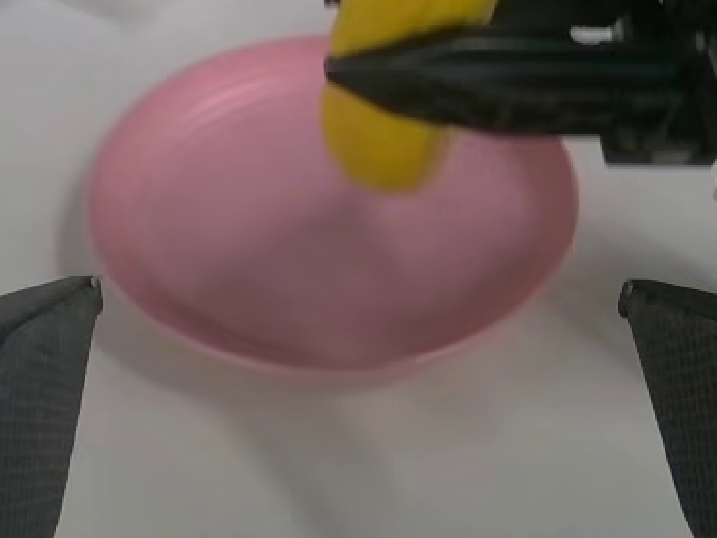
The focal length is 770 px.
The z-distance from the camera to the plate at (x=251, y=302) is 29.0 cm.
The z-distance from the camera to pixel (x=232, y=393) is 26.9 cm.
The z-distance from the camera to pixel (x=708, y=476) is 8.7 cm.
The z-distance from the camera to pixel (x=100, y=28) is 42.7 cm.
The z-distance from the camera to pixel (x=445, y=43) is 15.9 cm.
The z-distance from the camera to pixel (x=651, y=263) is 30.8 cm.
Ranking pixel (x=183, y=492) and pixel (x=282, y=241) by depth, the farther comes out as pixel (x=282, y=241).
